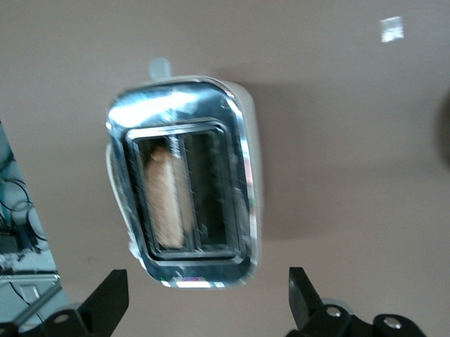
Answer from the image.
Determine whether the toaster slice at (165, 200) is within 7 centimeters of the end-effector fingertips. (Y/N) N.
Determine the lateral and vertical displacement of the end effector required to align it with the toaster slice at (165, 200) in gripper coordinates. 5.5 centimeters to the left, 2.1 centimeters up.
